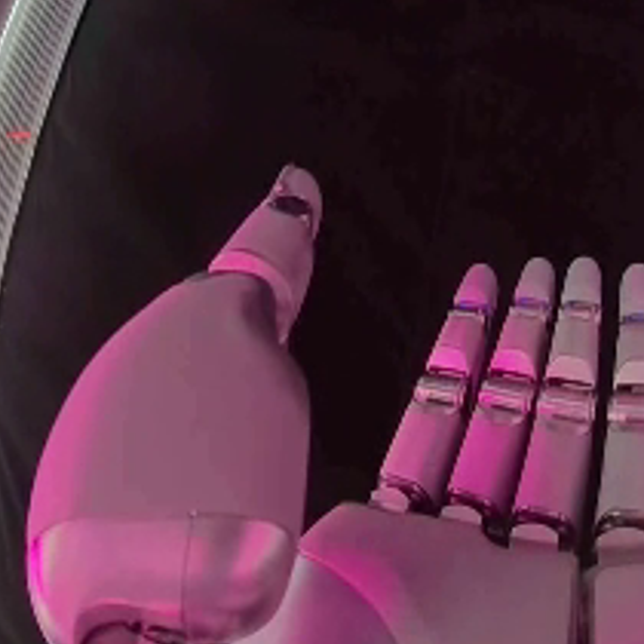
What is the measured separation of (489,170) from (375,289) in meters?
0.218

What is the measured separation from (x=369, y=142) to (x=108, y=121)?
0.722 metres

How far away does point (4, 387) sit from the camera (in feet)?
3.449

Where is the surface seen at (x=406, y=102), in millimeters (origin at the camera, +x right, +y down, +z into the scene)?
(134, -282, 625)

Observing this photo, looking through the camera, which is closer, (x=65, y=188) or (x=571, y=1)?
(x=571, y=1)

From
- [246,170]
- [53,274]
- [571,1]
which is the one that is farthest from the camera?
[53,274]

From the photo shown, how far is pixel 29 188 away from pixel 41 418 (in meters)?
0.572

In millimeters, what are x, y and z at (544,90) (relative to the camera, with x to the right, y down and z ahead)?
(332, -274, 531)

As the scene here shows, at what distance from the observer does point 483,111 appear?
1.864 ft

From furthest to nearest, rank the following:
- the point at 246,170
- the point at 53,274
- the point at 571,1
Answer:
the point at 53,274 → the point at 246,170 → the point at 571,1

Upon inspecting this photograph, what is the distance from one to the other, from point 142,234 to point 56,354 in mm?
367

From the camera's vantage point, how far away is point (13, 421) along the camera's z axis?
39.86 inches

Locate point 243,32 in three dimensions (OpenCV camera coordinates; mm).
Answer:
(-174, -488, 797)

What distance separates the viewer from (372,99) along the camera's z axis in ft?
2.142

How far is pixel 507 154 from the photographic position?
0.547 metres

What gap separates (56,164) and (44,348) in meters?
0.420

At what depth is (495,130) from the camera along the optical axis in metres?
0.558

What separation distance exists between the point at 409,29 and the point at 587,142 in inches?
13.28

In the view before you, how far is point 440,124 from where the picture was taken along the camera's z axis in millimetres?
597

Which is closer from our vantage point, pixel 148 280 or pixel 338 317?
pixel 338 317

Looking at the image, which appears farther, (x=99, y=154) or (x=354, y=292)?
(x=99, y=154)

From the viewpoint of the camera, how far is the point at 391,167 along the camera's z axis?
625mm

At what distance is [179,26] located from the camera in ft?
2.919
